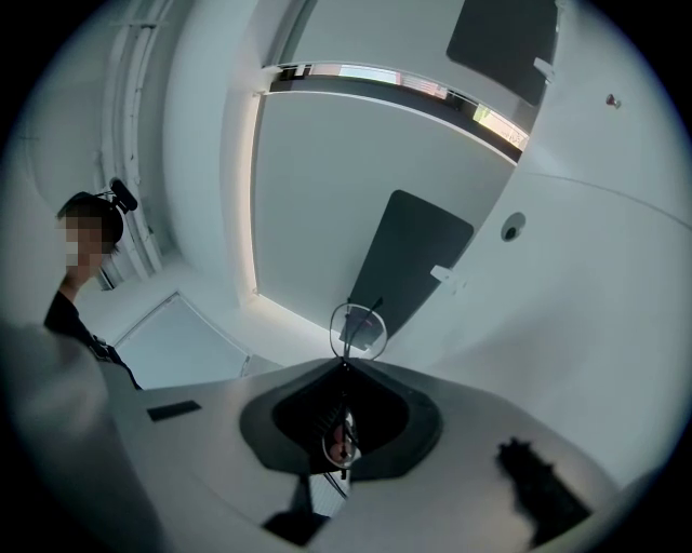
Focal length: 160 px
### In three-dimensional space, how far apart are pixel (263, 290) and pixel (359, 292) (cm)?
I'd say 84.0cm.

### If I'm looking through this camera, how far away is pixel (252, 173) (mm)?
That's 667mm.

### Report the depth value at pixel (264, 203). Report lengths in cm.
That's 73.6cm.

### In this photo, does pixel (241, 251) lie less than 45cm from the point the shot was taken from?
No

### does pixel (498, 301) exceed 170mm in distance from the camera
Yes

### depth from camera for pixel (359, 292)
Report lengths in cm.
It's about 58.4cm away.

